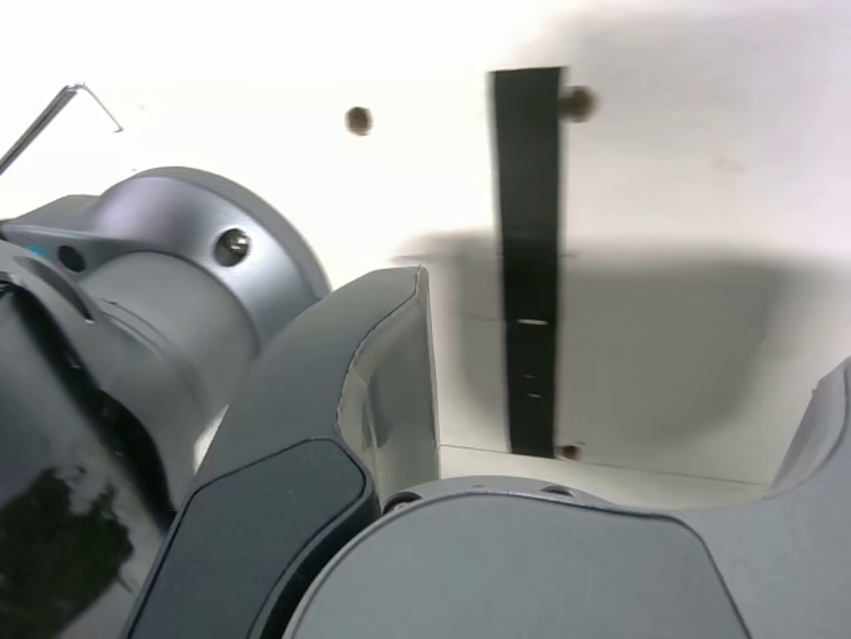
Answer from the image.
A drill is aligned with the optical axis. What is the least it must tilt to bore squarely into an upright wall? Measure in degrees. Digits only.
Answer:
53
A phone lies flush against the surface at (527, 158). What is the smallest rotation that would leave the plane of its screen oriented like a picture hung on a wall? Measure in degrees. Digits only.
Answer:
90
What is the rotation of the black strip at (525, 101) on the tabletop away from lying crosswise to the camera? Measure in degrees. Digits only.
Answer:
83
